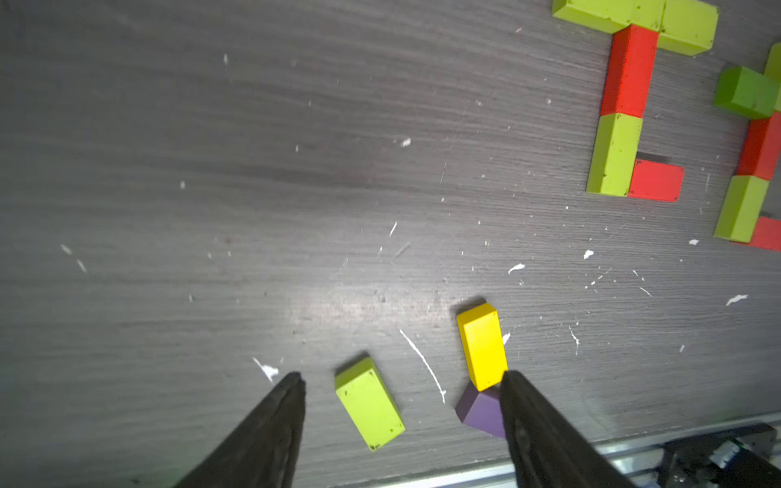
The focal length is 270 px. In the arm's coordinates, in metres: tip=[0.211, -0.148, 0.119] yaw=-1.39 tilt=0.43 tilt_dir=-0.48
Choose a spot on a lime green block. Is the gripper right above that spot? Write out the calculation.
Lime green block: pixel (362, 392)
Where the gripper would land: (357, 288)
Error right in the image ≈ 0.001 m
Error up in the image ≈ -0.068 m
Image right, in the arm's axes = (cos(yaw), sin(yaw)) = (cos(-1.39), sin(-1.39)) = (0.180, -0.984)
Image up, in the arm's axes = (-sin(yaw), cos(yaw)) = (0.984, 0.180)
Move = error right * image right + error up * image up = 0.001 * (0.180, -0.984) + (-0.068) * (0.984, 0.180) = (-0.067, -0.013) m
New position = tip + move = (0.211, -0.148) + (-0.067, -0.013) = (0.144, -0.161) m
Distance to move = sqrt((-0.067)^2 + (-0.013)^2) = 0.068 m
Lined up (within 0.02 m)? 0.068 >= 0.02, so no
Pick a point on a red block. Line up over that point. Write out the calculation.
Red block: pixel (633, 53)
Where the gripper would land: (357, 288)
Error right in the image ≈ 0.209 m
Error up in the image ≈ 0.162 m
Image right, in the arm's axes = (cos(yaw), sin(yaw)) = (cos(-1.39), sin(-1.39)) = (0.180, -0.984)
Image up, in the arm's axes = (-sin(yaw), cos(yaw)) = (0.984, 0.180)
Move = error right * image right + error up * image up = 0.209 * (0.180, -0.984) + 0.162 * (0.984, 0.180) = (0.197, -0.176) m
New position = tip + move = (0.211, -0.148) + (0.197, -0.176) = (0.408, -0.324) m
Distance to move = sqrt(0.197^2 + (-0.176)^2) = 0.264 m
Lined up to begin with (within 0.02 m)? 0.264 >= 0.02, so no
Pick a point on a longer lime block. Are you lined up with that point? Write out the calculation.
Longer lime block: pixel (619, 127)
Where the gripper would land: (357, 288)
Error right in the image ≈ 0.205 m
Error up in the image ≈ 0.112 m
Image right, in the arm's axes = (cos(yaw), sin(yaw)) = (cos(-1.39), sin(-1.39)) = (0.180, -0.984)
Image up, in the arm's axes = (-sin(yaw), cos(yaw)) = (0.984, 0.180)
Move = error right * image right + error up * image up = 0.205 * (0.180, -0.984) + 0.112 * (0.984, 0.180) = (0.147, -0.182) m
New position = tip + move = (0.211, -0.148) + (0.147, -0.182) = (0.358, -0.330) m
Distance to move = sqrt(0.147^2 + (-0.182)^2) = 0.234 m
Lined up (within 0.02 m)? 0.234 >= 0.02, so no
